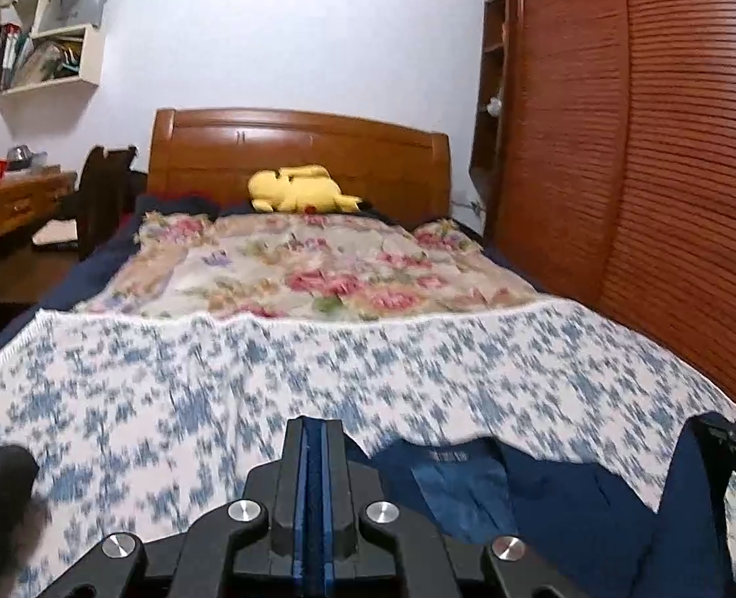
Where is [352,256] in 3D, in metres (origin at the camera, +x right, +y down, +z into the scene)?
(-0.046, -0.131, 1.256)

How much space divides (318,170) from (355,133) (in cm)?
27.2

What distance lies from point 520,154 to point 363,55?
31.96 inches

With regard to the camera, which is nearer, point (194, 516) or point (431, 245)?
point (194, 516)

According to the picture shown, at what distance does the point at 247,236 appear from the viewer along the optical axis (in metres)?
1.294

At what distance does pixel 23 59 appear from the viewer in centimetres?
106.3

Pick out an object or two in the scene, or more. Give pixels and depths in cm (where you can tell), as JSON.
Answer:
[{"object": "louvred wardrobe", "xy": [688, 154]}, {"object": "yellow plush toy", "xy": [299, 189], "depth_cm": 151.1}]

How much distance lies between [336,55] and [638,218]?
1381mm

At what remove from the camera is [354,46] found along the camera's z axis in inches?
62.55

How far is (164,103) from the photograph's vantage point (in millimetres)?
1477

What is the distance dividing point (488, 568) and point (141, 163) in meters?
1.881

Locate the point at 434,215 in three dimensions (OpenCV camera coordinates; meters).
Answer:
(0.307, -0.378, 1.816)

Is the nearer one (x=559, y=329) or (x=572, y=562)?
(x=572, y=562)

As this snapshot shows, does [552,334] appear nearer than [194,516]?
No

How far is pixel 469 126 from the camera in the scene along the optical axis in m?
1.830

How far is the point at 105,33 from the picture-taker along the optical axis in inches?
49.80

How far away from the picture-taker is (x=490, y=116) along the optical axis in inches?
66.86

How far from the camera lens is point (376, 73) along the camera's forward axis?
1659 mm
